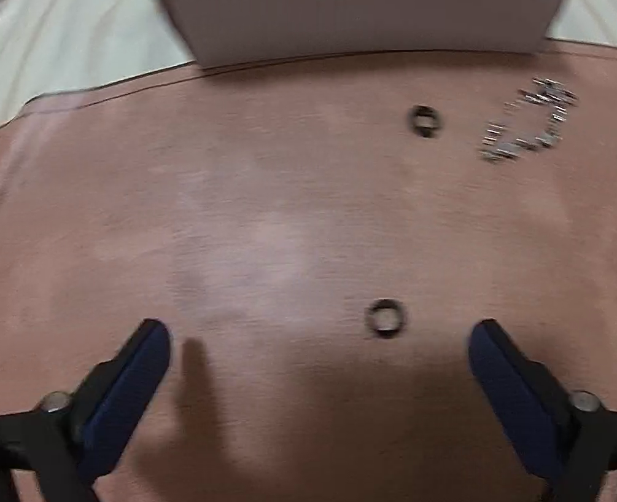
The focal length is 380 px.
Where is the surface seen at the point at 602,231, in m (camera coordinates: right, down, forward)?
(0.131, -0.005, 0.130)

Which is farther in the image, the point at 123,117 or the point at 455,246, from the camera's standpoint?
the point at 123,117

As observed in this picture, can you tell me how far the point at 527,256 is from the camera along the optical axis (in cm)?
13.2

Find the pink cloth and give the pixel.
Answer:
(254, 238)

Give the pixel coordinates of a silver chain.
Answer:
(530,121)

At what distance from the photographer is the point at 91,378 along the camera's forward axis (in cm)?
7.9

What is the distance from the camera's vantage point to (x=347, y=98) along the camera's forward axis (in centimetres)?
15.5

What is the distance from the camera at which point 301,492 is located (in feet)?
0.387

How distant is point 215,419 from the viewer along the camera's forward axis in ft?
0.418

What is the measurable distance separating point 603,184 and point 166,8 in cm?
21.1

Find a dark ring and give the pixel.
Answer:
(384, 319)

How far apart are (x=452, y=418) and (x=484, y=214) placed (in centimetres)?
7.9

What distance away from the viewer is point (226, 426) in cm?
12.6

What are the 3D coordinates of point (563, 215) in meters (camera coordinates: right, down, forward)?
(0.109, -0.013, 0.134)

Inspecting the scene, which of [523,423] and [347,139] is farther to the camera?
[347,139]

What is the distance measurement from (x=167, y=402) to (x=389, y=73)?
6.68 inches

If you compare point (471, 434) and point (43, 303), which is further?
point (43, 303)

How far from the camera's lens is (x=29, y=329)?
14.0cm

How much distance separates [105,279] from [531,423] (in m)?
0.158

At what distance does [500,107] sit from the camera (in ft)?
0.488
